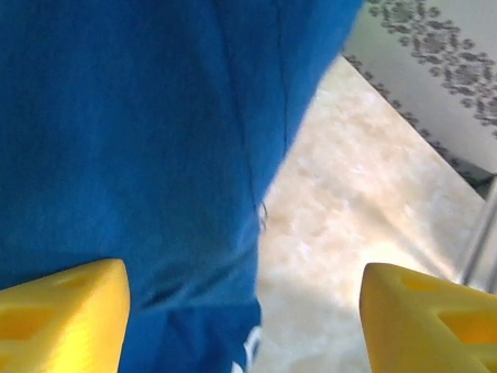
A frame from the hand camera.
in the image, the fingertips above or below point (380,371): above
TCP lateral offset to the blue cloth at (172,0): left 0.012 m
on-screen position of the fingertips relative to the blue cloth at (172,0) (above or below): below
